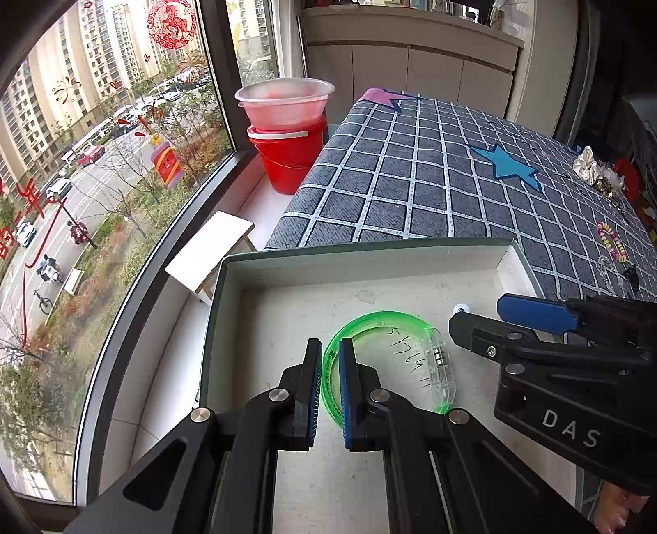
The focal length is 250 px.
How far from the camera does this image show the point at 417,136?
1.019 ft

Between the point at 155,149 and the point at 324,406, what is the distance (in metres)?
0.904

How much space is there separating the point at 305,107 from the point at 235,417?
3.168 ft

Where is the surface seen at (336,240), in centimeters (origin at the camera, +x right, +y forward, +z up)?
(0.4, 20.0, 3.2)

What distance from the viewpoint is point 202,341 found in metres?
0.752

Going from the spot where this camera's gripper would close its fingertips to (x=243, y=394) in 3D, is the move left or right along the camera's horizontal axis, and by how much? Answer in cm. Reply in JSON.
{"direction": "left", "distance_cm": 5.3}

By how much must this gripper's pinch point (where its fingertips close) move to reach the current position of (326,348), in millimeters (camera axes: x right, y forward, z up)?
(-3, 20, -6)

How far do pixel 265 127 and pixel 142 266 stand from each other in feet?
2.249

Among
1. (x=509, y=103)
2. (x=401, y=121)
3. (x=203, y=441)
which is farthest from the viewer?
(x=509, y=103)

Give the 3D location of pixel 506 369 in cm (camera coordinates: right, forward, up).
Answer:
(5.8, 6.6, -2.9)

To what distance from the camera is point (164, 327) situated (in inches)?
28.55

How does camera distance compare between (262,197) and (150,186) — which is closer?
(150,186)

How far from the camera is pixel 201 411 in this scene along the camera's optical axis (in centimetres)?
6.8

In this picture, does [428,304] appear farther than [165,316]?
No

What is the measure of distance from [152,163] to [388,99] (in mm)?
736

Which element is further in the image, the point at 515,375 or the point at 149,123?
the point at 149,123

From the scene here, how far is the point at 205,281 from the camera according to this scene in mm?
658

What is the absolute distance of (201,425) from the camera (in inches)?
2.43

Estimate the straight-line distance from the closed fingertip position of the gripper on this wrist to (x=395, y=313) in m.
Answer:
0.046

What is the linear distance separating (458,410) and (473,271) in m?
0.136

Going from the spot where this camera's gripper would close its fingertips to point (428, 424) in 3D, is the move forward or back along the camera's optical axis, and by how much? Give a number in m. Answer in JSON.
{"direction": "back", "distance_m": 0.063}

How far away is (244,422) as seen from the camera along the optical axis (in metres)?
0.065

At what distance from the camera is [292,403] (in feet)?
0.261

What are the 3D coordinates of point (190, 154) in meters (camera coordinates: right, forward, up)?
(-0.545, 0.777, 0.489)

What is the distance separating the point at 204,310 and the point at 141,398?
406 millimetres

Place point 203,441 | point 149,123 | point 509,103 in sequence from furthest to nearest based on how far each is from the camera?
1. point 509,103
2. point 149,123
3. point 203,441

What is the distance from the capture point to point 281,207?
1086mm
